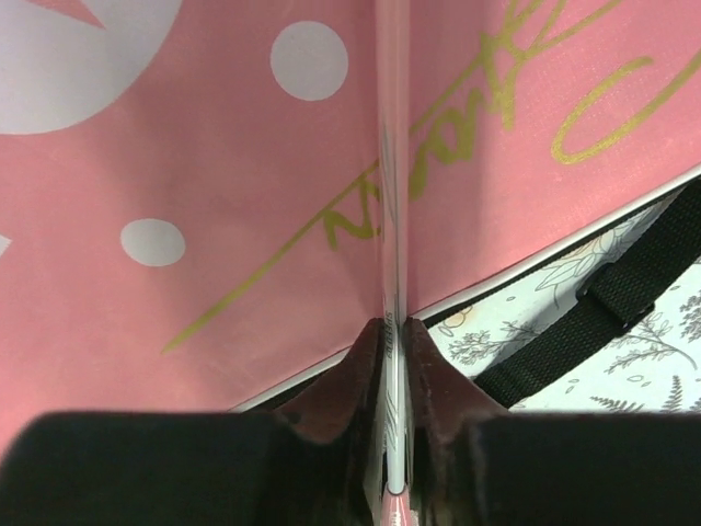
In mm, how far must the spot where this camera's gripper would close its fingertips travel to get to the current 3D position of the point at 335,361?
25

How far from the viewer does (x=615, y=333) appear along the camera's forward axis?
0.543 feet

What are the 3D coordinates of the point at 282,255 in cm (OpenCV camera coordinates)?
(-1.9, -0.2, 13.7)

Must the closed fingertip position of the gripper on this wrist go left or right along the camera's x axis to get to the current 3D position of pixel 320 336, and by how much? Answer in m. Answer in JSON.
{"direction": "left", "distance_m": 0.024}

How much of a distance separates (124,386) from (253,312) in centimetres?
5.1

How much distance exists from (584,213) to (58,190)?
139mm

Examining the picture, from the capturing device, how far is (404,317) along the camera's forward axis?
5.62 inches

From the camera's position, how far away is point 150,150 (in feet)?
0.383

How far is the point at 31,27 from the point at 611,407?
0.836ft

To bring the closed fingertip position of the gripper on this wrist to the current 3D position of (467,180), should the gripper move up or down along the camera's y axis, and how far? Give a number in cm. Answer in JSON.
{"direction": "up", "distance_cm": 4.2}

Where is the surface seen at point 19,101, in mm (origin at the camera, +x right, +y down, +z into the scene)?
(-70, -34, 107)

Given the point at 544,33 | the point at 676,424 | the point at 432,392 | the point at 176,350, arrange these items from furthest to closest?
the point at 176,350
the point at 544,33
the point at 432,392
the point at 676,424

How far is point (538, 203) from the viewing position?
0.131 meters

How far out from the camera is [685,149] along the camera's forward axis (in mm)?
124

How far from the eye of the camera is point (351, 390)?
0.088 m

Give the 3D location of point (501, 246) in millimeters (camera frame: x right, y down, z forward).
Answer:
(45, -5, 138)

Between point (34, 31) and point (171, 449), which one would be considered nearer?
point (171, 449)

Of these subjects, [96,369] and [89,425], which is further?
[96,369]

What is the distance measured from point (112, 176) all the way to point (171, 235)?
0.78 inches

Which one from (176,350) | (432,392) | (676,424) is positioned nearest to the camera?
(676,424)

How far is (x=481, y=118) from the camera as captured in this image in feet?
0.385

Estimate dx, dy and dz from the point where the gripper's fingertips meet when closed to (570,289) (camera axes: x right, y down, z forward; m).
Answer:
(0.070, -0.010, 0.025)

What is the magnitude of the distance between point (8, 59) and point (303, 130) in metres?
0.060

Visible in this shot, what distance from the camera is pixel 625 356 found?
0.201 meters

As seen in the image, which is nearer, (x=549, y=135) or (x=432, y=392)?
(x=432, y=392)

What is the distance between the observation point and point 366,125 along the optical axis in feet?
0.385

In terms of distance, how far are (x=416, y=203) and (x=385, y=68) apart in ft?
0.118
